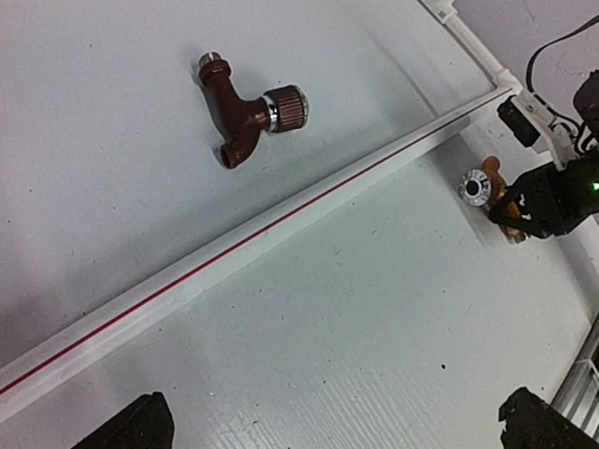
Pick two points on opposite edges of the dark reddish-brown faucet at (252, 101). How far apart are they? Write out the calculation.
Actual span ≈ 7.0 cm
Edge pixels: (217, 111), (299, 88)
Span in the image = √((299 − 217)² + (111 − 88)²) = 85 px
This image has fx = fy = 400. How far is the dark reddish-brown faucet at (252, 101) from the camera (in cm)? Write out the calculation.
Distance = focal length × actual span / span in the image = 400 × 7.0 / 85 = 32.9 cm
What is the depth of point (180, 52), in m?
0.33
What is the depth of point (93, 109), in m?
0.27
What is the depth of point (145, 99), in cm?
29.3
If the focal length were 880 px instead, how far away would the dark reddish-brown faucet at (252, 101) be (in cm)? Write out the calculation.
Distance = focal length × actual span / span in the image = 880 × 7.0 / 85 = 72.5 cm
